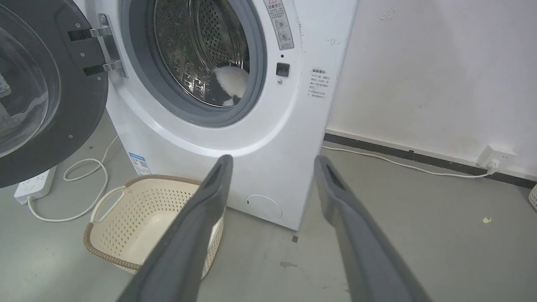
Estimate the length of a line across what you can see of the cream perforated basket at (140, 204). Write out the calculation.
Real size ≈ 24.9 cm
Endpoints: (102, 258), (162, 175)
Size in pixels = √((162 - 102)² + (258 - 175)²) = 102 px
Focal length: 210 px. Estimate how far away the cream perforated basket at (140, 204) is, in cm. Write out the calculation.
Distance = focal length × real size / size in pixels = 210 × 24.9 / 102 = 51.3 cm
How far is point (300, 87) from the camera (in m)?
0.365
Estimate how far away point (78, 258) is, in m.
0.552
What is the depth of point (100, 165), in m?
0.821
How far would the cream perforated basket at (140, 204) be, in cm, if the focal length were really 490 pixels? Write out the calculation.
Distance = focal length × real size / size in pixels = 490 × 24.9 / 102 = 119.6 cm
